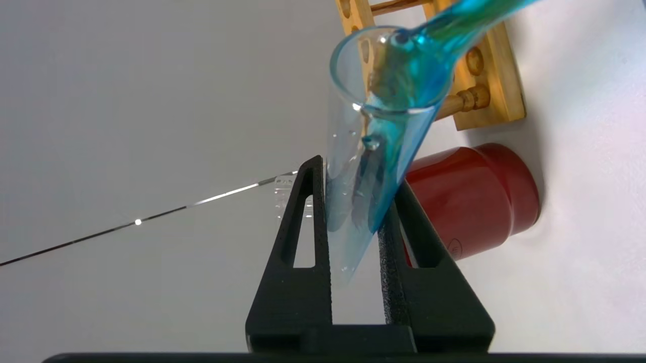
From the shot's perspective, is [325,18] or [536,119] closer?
[536,119]

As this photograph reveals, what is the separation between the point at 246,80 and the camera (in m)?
0.40

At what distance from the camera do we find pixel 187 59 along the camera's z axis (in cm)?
38.8

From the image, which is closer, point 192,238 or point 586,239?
point 586,239

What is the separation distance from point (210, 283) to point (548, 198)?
1.215 ft

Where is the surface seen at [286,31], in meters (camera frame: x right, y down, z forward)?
(-0.041, -0.181, 0.398)

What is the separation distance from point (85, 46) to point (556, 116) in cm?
46.5

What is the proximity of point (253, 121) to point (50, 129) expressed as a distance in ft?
0.77

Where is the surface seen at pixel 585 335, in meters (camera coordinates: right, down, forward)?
(0.179, 0.105, 0.217)

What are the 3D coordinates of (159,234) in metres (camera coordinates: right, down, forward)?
(-0.198, 0.068, 0.400)

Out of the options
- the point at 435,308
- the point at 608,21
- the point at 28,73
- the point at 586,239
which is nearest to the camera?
the point at 435,308

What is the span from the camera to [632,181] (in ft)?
0.51

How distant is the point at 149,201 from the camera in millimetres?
396

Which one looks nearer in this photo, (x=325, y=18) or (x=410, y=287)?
(x=410, y=287)

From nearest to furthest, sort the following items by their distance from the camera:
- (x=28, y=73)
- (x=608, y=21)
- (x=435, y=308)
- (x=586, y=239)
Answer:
(x=435, y=308) < (x=608, y=21) < (x=586, y=239) < (x=28, y=73)

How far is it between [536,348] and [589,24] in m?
0.26

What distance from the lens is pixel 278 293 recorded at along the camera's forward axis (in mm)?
76

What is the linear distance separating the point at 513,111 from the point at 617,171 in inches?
2.50

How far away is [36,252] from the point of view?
38.8 cm

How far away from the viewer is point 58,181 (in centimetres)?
38.3

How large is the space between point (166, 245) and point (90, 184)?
4.53 inches

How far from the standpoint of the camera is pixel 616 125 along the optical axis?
15.3 cm

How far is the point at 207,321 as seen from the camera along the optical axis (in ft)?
1.36
